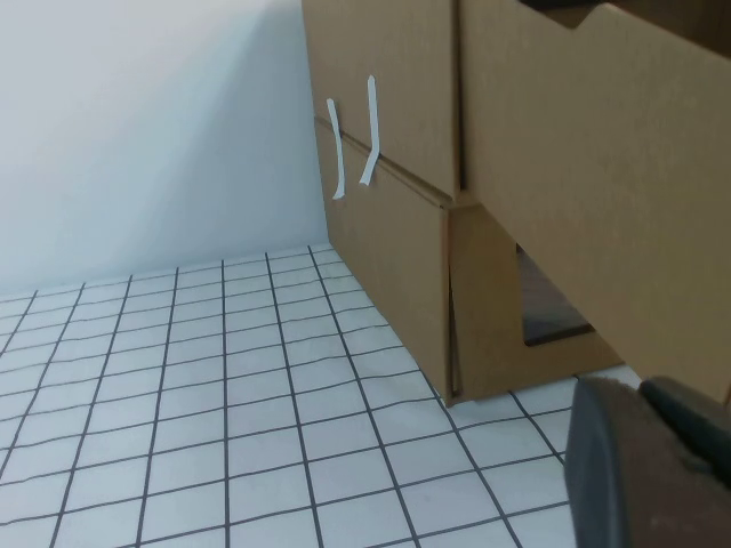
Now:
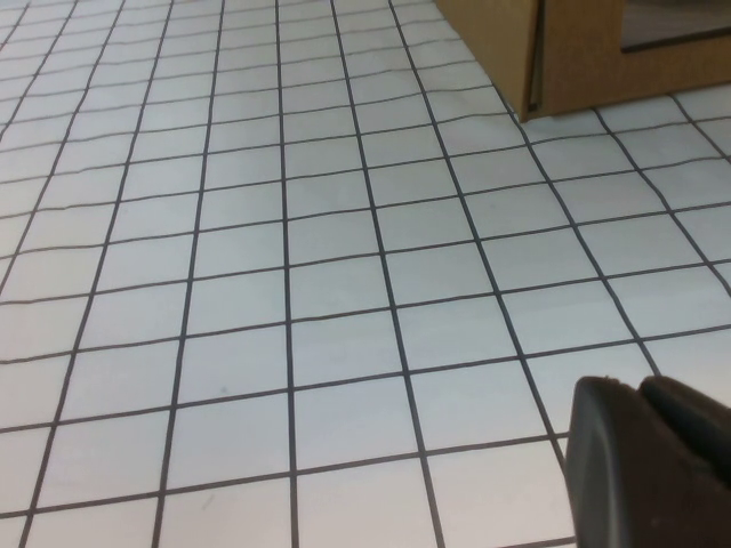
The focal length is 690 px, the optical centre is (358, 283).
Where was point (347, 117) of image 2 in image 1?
[288, 407]
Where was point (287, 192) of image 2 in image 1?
[229, 493]
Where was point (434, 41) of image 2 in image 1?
[366, 328]
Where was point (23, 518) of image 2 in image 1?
out of view
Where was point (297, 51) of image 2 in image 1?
[242, 341]
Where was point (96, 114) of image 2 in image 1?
[45, 416]
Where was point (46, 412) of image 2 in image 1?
out of view
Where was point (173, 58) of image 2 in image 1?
[124, 354]
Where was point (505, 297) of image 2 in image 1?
out of view
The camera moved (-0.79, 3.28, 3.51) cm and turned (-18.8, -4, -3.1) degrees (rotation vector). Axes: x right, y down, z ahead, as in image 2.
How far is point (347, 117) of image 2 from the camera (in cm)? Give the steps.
Same point in image 1: (288, 407)
Lens distortion: small
Corrected for the turn = (288, 407) rotated by (18.8, 4, 3.1) degrees = (337, 176)
Parallax in y = 176 - 117 = 59 px
Pixels from centre = 176 - 283 = -107 px
Depth = (focal length * move down - pixels from centre * move ahead) / parallax = (690 * 3.28 - (-107) * 3.51) / 59 = (2263.2 - (-375.57)) / 59 = 2638.77 / 59 = 44.7 cm
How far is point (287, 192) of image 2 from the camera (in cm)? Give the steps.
Same point in image 1: (229, 493)
Lens distortion: small
Corrected for the turn = (229, 493) rotated by (18.8, 4, 3.1) degrees = (278, 254)
Parallax in y = 254 - 192 = 62 px
Pixels from centre = 254 - 283 = -29 px
Depth = (focal length * move down - pixels from centre * move ahead) / parallax = (690 * 3.28 - (-29) * 3.51) / 62 = (2263.2 - (-101.79)) / 62 = 2364.99 / 62 = 38.1 cm
